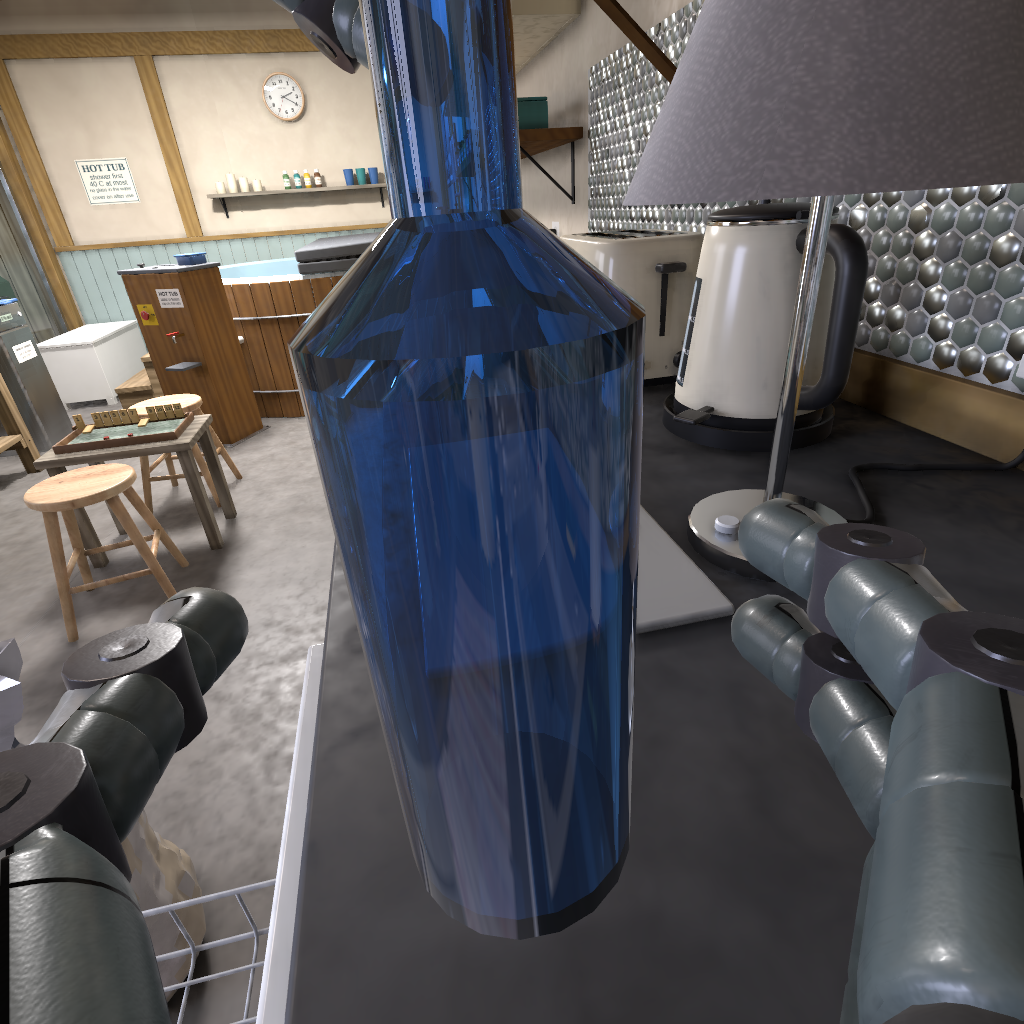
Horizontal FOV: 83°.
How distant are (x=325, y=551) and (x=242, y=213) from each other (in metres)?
3.844

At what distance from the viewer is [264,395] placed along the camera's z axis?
3.608 metres

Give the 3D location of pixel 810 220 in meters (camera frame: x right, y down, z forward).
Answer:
(0.175, -0.171, 0.339)

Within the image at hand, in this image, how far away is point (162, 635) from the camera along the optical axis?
0.341 feet

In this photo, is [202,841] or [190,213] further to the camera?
[190,213]

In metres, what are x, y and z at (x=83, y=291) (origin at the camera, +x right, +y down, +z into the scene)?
(-3.458, -1.780, 4.653)

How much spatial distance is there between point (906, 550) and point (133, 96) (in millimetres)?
5825

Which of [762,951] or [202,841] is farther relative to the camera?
[202,841]

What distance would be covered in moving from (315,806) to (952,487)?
1.802 ft

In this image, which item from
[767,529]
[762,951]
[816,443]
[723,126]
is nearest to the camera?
[767,529]

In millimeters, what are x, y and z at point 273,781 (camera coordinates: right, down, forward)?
(-542, 613, 1311)

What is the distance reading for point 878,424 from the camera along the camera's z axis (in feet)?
2.087

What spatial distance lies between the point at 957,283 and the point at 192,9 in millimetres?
5510

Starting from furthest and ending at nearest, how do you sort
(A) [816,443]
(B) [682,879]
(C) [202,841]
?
1. (C) [202,841]
2. (A) [816,443]
3. (B) [682,879]

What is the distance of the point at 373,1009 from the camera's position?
0.650ft

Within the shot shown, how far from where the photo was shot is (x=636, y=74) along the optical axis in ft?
3.662

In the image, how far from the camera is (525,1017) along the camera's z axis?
0.635 feet

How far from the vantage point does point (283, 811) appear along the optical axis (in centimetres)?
124.3

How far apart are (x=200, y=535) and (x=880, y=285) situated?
96.01 inches

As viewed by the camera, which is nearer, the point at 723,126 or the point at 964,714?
the point at 964,714

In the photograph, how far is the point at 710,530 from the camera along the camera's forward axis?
0.431 m

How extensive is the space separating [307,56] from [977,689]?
5670 millimetres

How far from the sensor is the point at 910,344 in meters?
0.623
